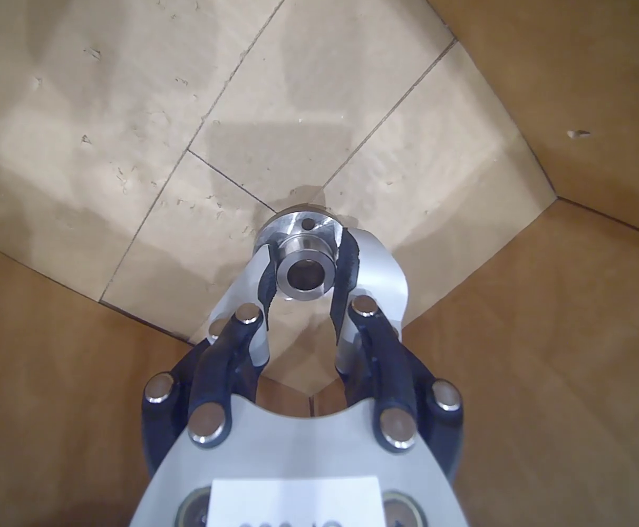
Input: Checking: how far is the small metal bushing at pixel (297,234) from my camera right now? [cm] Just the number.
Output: 12.4
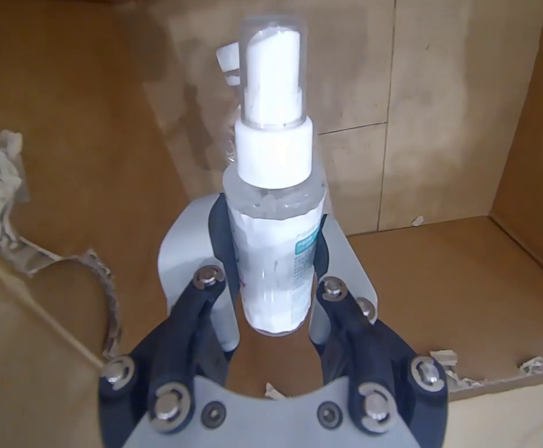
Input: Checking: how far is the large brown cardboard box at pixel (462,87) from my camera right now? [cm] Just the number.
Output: 19.6
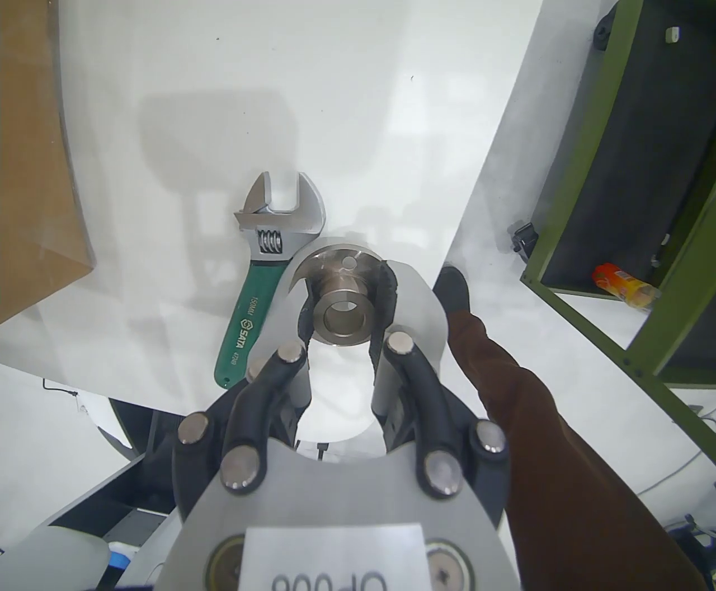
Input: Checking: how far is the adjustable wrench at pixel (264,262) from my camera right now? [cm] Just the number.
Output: 14.2
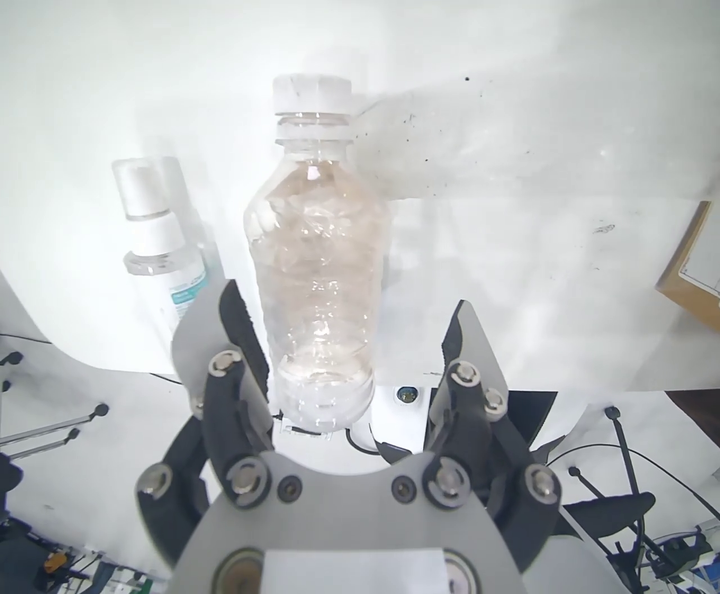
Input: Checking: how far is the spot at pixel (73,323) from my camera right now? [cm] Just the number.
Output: 21.4
